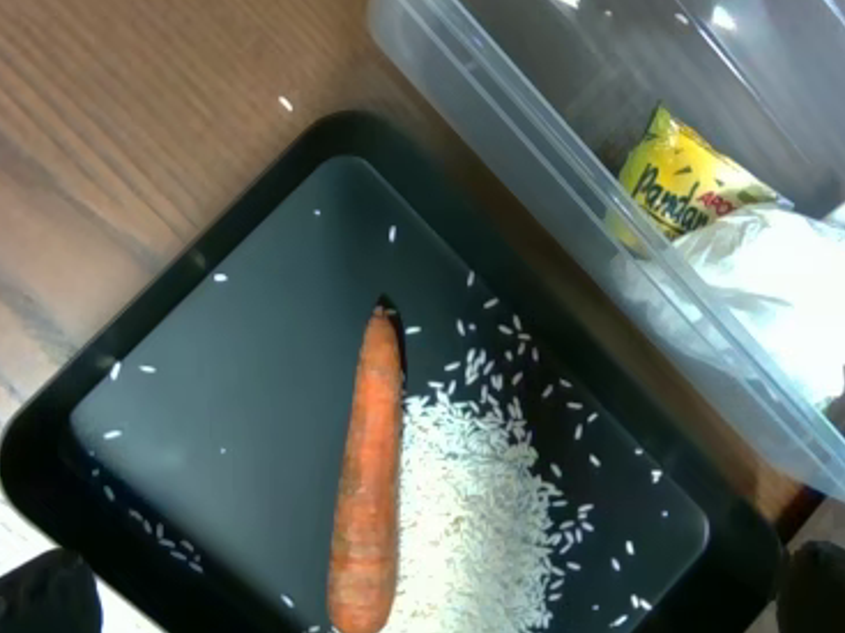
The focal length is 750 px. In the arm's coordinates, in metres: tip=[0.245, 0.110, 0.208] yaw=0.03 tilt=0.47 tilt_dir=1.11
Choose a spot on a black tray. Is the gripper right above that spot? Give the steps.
Black tray: pixel (208, 473)
Spot straight below the gripper: (305, 377)
Offset right in the image ≈ -0.039 m
Offset up in the image ≈ -0.038 m
Image right, in the arm's axes = (cos(yaw), sin(yaw)) = (cos(0.03), sin(0.03)) = (1.000, 0.030)
Image up, in the arm's axes = (-sin(yaw), cos(yaw)) = (-0.030, 1.000)
Move = offset right · image right + offset up · image up = -0.039 · (1.000, 0.030) + (-0.038) · (-0.030, 1.000) = (-0.038, -0.039) m
Goal = tip + move = (0.245, 0.110) + (-0.038, -0.039) = (0.207, 0.071) m
Length of the move = √((-0.038)² + (-0.039)²) = 0.054 m
Lined up (within 0.02 m)? 0.054 ≥ 0.02, so no
